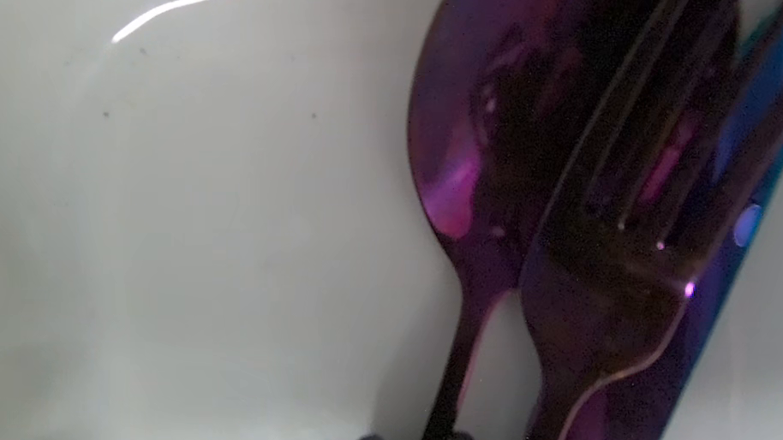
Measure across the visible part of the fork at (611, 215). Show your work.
Physical size: about 2.2 cm
Opposite edges: (557, 184), (703, 269)
Size in the image = sqrt((703 - 557)^2 + (269 - 184)^2) = 169 px
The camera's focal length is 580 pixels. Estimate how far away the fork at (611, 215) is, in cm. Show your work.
Distance = focal length * physical size / size in the image = 580 * 2.2 / 169 = 7.6 cm
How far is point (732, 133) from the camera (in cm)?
7.8
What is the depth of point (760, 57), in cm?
7.6
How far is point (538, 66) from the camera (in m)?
0.078
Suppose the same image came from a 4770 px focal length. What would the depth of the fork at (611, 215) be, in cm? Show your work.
Distance = focal length * physical size / size in the image = 4770 * 2.2 / 169 = 62.1 cm
